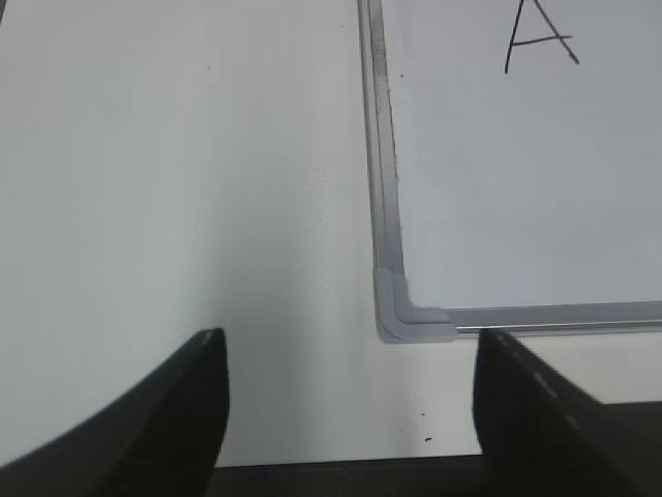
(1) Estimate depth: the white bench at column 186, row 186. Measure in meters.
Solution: 0.375m from the camera.
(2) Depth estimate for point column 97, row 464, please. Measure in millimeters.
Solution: Depth: 69mm.
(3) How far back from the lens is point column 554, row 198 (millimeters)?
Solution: 354mm.
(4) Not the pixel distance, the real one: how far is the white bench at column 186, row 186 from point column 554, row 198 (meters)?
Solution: Around 0.262m, point to point.
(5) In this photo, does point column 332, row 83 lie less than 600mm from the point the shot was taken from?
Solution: Yes.
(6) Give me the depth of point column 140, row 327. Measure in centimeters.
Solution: Point column 140, row 327 sits about 33.6cm away.
